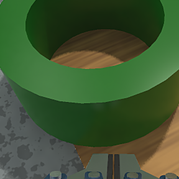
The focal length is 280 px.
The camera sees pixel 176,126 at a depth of 0.164 m.
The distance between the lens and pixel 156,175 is 0.150 m.
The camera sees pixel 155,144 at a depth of 0.159 m.
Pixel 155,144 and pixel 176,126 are 0.017 m apart.
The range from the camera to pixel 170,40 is 0.138 m.
